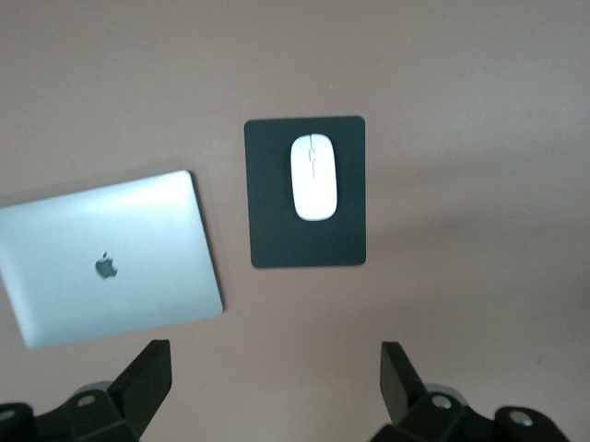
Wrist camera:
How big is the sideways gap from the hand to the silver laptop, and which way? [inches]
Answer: left: 10
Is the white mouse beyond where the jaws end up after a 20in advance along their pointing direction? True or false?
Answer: false
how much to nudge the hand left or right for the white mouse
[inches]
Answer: right: 1
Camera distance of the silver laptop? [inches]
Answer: 20
